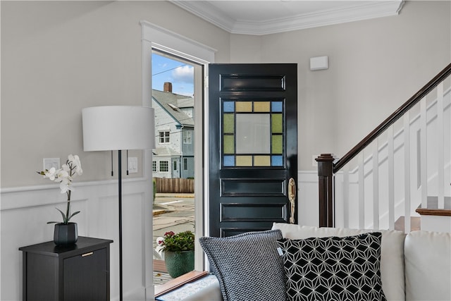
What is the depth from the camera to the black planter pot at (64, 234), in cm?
230.5
